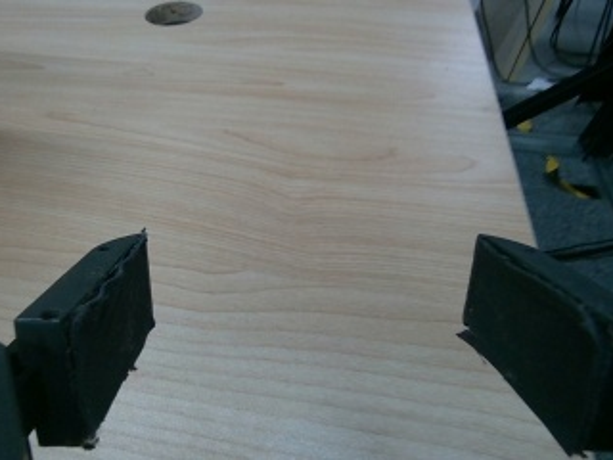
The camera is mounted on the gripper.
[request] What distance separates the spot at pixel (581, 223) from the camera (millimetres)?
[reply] 957
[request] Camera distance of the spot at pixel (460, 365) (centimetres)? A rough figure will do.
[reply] 16
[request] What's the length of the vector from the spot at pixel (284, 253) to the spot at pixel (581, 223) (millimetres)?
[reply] 981
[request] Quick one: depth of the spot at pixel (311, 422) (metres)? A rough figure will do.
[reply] 0.14
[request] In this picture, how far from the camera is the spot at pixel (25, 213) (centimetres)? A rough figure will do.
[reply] 19
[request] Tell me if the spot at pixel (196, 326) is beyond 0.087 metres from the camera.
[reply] yes
